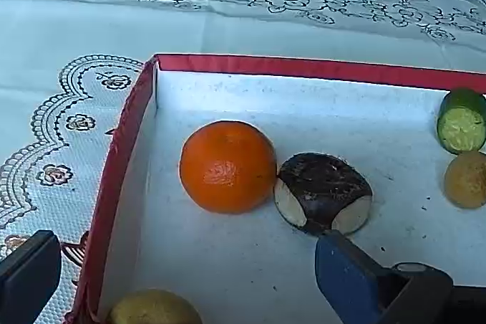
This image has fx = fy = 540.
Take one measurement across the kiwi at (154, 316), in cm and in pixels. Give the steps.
Physical size ≈ 3.0 cm
Edge pixels: (108, 314), (202, 320)
Size in pixels = √((202 − 108)² + (320 − 314)²) = 94 px
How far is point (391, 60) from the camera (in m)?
0.395
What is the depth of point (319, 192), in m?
0.220
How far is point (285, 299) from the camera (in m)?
0.199
